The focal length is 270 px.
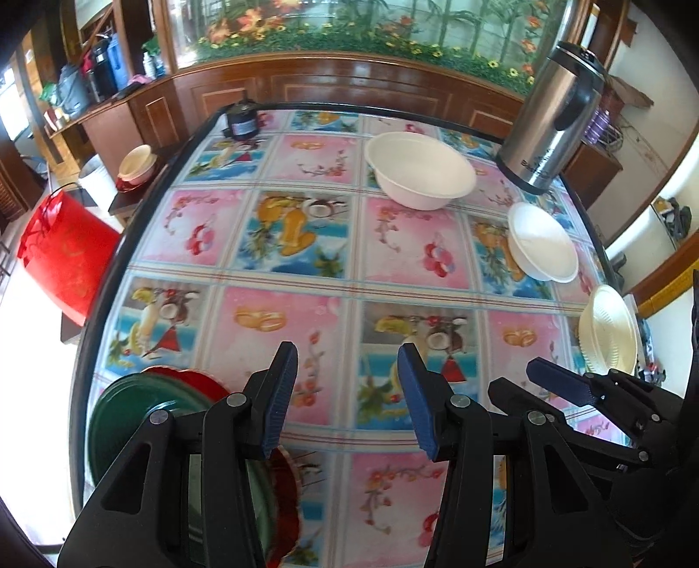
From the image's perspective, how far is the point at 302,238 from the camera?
0.989 feet

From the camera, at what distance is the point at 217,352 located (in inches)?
9.20

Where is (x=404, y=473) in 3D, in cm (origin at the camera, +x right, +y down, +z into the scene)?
(5.1, 16.7, 19.3)

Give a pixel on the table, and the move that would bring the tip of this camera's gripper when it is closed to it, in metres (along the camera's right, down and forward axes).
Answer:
(284, 301), offset (-0.062, -0.019, 0.133)

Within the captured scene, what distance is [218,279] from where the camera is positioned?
0.270 m

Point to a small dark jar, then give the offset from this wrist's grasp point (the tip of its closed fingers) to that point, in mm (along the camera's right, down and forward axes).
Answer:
[242, 120], offset (-172, -309, 232)

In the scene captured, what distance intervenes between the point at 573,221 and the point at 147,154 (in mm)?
1204

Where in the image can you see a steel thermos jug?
[555, 118]

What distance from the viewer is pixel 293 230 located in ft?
1.006

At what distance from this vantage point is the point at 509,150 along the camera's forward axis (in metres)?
0.380

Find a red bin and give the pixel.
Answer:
(65, 253)

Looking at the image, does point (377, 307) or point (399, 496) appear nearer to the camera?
point (399, 496)

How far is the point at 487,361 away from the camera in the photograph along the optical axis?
0.247 meters

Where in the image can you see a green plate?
[126,415]

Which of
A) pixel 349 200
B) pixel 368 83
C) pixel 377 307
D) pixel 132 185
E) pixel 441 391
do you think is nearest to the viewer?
pixel 441 391

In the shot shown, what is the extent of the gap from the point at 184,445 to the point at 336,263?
24.1 centimetres

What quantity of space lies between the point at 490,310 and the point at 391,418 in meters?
0.163

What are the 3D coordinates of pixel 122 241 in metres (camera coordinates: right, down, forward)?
(-0.316, -0.063, 0.281)

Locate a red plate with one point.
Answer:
[192,384]

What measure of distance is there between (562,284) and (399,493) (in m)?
0.352

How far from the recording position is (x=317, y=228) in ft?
1.019

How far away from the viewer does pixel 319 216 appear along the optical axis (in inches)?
12.54

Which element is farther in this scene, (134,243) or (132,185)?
(132,185)
